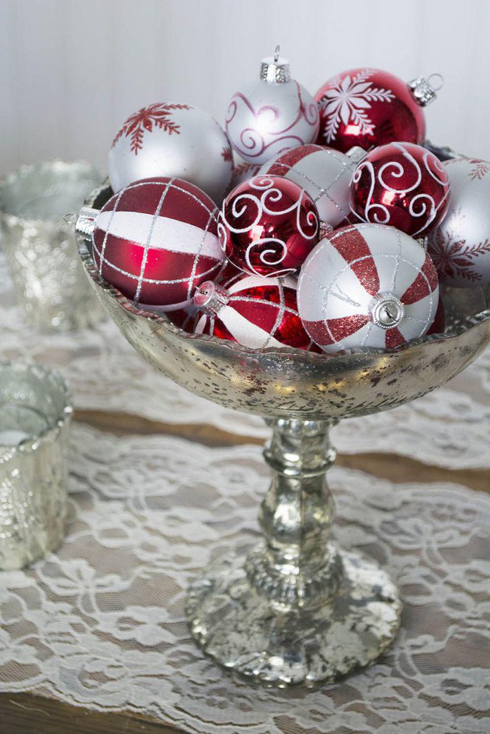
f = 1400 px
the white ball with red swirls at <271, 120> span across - 5 centimetres.
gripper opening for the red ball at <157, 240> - 7 centimetres.
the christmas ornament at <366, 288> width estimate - 7 centimetres.
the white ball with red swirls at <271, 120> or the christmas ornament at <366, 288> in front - The christmas ornament.
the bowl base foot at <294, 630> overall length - 12 centimetres.
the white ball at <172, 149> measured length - 7 centimetres.
